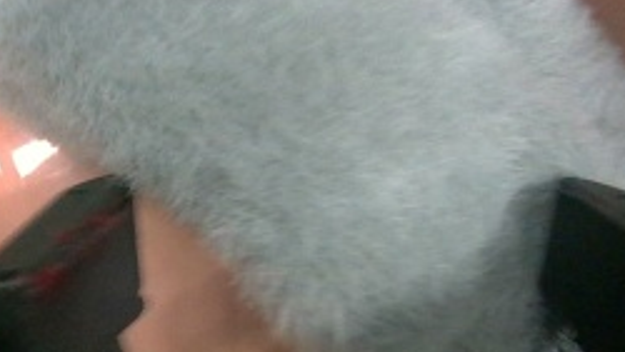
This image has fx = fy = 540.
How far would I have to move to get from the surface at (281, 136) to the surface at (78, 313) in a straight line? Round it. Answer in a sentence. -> Measured point to point, the surface at (281, 136) and the surface at (78, 313) are 0.04 metres apart.
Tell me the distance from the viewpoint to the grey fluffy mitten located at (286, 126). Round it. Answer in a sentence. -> The range from the camera to the grey fluffy mitten located at (286, 126) is 0.10 metres.
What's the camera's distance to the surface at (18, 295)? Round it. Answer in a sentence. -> The distance from the camera to the surface at (18, 295) is 0.06 metres.
